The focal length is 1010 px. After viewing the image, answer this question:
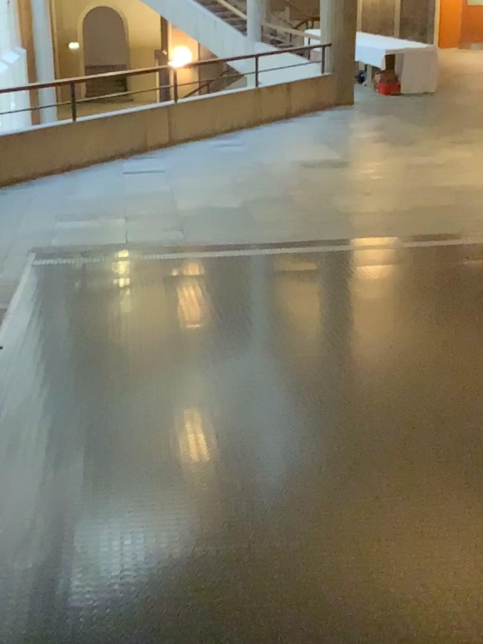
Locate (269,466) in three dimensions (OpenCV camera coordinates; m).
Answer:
(0.10, 0.50, 3.54)

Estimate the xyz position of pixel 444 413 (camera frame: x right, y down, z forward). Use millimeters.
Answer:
(780, 353, 3936)

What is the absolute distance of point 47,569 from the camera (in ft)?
9.33

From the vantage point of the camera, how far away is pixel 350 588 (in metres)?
2.72

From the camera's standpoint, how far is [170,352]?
4.71 metres

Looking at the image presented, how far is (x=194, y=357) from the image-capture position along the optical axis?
4657 mm

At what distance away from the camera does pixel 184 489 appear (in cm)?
337

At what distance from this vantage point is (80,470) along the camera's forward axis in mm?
3512

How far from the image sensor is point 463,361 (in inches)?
175

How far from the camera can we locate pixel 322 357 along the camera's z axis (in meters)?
4.60

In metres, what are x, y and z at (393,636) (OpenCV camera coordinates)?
(0.37, 0.77, 2.52)

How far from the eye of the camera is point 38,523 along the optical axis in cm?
313
